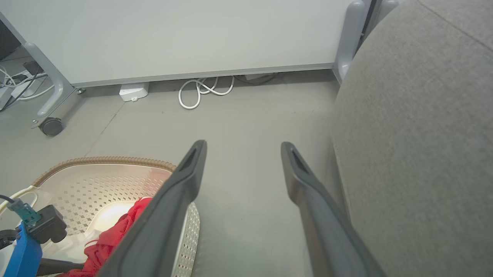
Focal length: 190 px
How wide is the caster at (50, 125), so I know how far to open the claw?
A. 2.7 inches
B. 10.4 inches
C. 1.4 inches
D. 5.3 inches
A
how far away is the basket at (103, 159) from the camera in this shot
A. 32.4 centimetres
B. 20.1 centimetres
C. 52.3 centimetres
A
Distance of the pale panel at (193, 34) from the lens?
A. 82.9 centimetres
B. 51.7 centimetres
B
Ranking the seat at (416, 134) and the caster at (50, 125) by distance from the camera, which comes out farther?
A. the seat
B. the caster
B
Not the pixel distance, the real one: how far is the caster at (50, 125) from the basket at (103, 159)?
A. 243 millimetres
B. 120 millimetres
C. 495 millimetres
C
